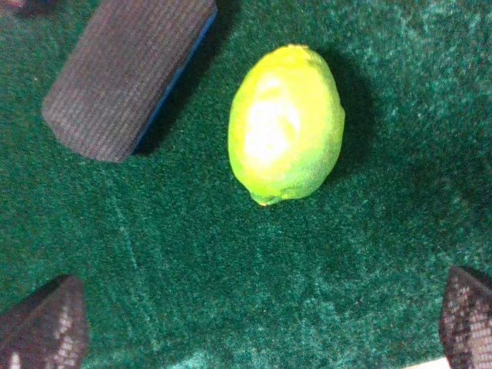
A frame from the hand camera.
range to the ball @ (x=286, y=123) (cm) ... 23.2
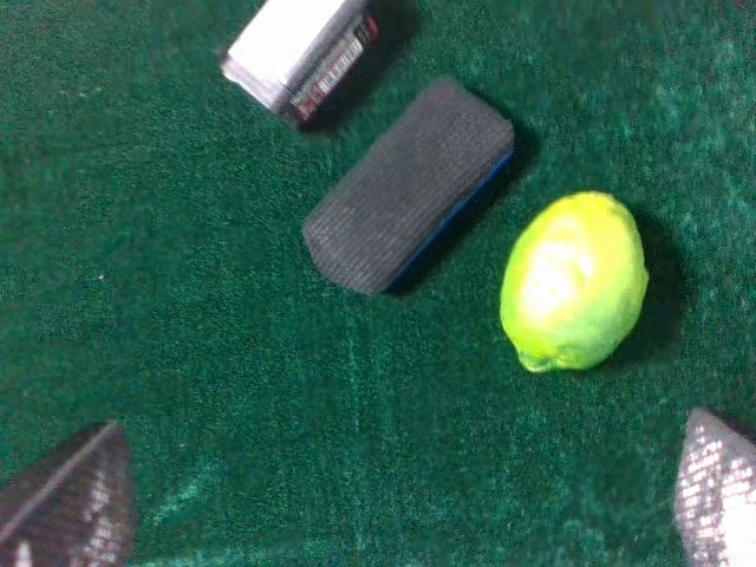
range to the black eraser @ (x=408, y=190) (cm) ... 36.0
